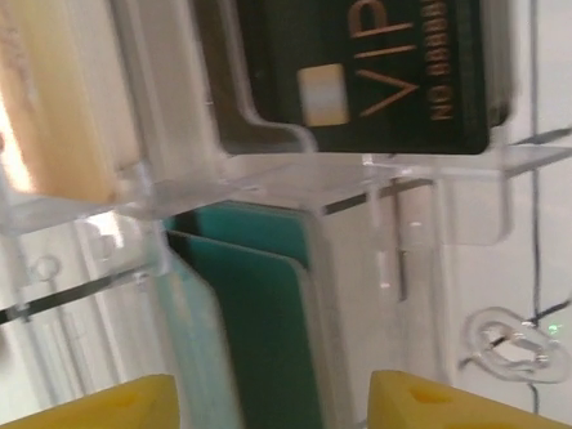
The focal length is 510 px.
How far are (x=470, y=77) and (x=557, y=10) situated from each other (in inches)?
8.48

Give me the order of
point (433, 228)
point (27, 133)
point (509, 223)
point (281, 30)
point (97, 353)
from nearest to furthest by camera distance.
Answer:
point (281, 30) < point (27, 133) < point (97, 353) < point (433, 228) < point (509, 223)

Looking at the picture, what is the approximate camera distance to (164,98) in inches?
5.88

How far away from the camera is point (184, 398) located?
153 mm

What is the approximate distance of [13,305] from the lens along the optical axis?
136 millimetres

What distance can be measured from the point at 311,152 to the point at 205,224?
2.8 cm

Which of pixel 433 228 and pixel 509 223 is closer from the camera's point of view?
pixel 433 228

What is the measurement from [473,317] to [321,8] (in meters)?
0.207

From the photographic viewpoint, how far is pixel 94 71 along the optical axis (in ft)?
0.291

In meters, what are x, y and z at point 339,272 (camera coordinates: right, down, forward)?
(0.021, 0.023, 0.200)

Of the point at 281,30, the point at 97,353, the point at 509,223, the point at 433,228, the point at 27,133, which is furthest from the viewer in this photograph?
the point at 509,223

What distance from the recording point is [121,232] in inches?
5.85

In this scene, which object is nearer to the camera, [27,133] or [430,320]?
[27,133]

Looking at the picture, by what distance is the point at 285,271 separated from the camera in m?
0.094

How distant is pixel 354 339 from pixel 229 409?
0.096m

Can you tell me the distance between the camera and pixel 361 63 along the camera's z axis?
0.086 meters

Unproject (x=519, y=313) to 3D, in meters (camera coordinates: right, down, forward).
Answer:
(0.124, 0.053, 0.276)

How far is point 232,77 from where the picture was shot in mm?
101

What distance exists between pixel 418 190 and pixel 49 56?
160 millimetres

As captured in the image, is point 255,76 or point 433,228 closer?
point 255,76

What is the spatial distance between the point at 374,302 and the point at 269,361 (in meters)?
0.115

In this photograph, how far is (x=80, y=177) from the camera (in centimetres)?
10.4

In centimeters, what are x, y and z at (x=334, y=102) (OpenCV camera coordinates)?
(0.9, -2.0, 9.3)
